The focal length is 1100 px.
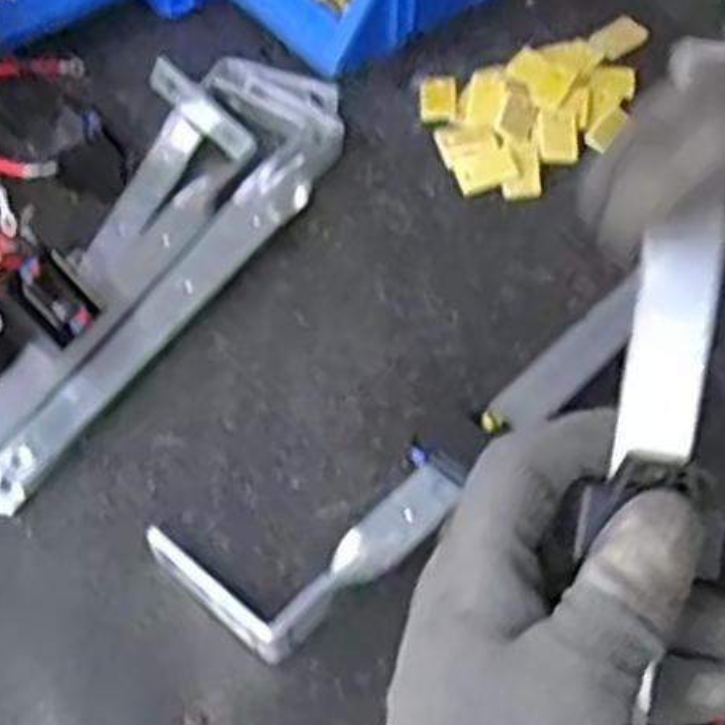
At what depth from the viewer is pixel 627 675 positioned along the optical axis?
10.94 inches

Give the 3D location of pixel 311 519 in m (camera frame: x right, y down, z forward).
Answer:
(-0.021, 0.065, 0.458)

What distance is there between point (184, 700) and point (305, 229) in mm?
237

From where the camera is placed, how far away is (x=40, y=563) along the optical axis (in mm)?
444

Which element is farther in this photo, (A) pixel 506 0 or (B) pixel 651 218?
(A) pixel 506 0

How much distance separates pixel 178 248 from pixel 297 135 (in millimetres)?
94

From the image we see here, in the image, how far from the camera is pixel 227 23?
0.635 metres

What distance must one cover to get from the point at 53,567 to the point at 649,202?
286mm

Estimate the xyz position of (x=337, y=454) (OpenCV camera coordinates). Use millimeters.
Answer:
(-11, 39, 478)

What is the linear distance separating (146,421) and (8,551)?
0.079m

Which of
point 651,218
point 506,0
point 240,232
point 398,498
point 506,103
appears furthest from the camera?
point 506,0

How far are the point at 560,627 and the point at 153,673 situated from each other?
19.3cm

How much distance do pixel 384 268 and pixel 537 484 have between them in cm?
23.3

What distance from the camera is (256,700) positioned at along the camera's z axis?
0.414 m

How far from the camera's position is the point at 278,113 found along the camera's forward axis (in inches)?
22.52

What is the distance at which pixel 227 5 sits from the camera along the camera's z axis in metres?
0.635

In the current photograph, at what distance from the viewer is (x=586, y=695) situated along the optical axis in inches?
10.70

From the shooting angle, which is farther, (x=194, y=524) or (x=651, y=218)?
(x=194, y=524)

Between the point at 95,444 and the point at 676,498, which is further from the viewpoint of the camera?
the point at 95,444

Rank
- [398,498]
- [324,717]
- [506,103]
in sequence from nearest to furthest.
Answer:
1. [324,717]
2. [398,498]
3. [506,103]

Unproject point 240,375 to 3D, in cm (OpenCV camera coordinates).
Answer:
(-5.5, 0.6, 49.5)

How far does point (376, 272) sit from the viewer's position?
1.739 ft

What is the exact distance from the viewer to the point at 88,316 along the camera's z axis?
1.555 ft
